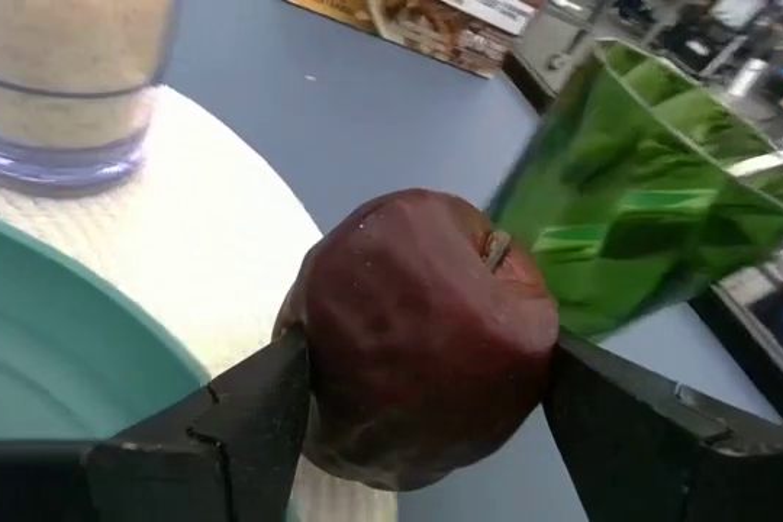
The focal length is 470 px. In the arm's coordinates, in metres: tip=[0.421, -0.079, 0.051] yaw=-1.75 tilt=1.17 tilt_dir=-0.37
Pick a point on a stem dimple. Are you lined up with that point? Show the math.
Stem dimple: pixel (499, 248)
Where the gripper would land if lowered vertically: (420, 343)
Offset right in the picture ~ 0.007 m
Offset up in the picture ~ 0.010 m
Picture right, in the arm's axes = (cos(yaw), sin(yaw)) = (cos(-1.75), sin(-1.75)) = (-0.178, -0.984)
Picture up, in the arm's axes = (-sin(yaw), cos(yaw)) = (0.984, -0.178)
Move = offset right * picture right + offset up * picture up = 0.007 * (-0.178, -0.984) + 0.010 * (0.984, -0.178) = (0.009, -0.009) m
Goal = tip + move = (0.421, -0.079) + (0.009, -0.009) = (0.430, -0.088) m
Distance to move = sqrt(0.009**2 + (-0.009)**2) = 0.013 m
Lined up (within 0.02 m)? 0.013 < 0.02, so yes
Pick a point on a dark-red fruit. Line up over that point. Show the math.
Dark-red fruit: pixel (427, 355)
Where the gripper would land if lowered vertically: (420, 343)
Offset right in the picture ~ -0.006 m
Offset up in the picture ~ -0.012 m
Picture right, in the arm's axes = (cos(yaw), sin(yaw)) = (cos(-1.75), sin(-1.75)) = (-0.178, -0.984)
Picture up, in the arm's axes = (-sin(yaw), cos(yaw)) = (0.984, -0.178)
Move = offset right * picture right + offset up * picture up = -0.006 * (-0.178, -0.984) + (-0.012) * (0.984, -0.178) = (-0.011, 0.008) m
Goal = tip + move = (0.421, -0.079) + (-0.011, 0.008) = (0.410, -0.071) m
Distance to move = sqrt((-0.011)**2 + 0.008**2) = 0.014 m
Lined up already (within 0.02 m)? 0.014 < 0.02, so yes
